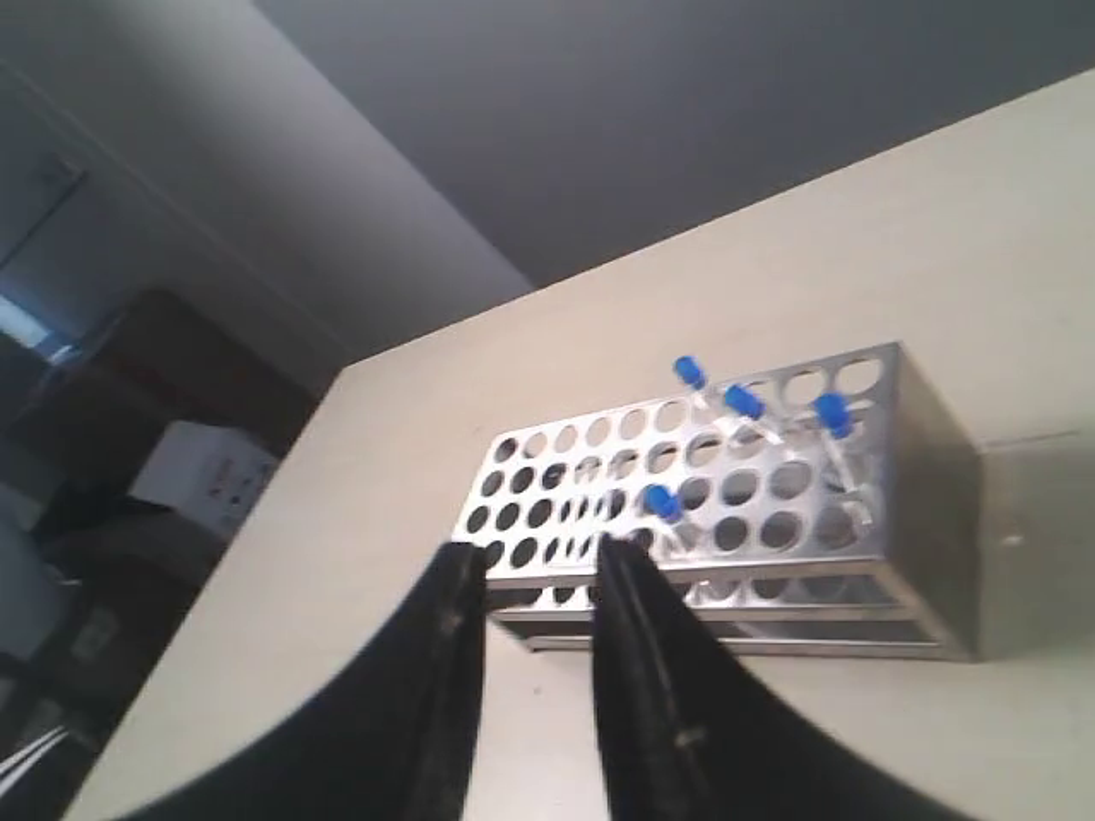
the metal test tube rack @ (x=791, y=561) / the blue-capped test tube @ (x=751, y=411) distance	2.6 in
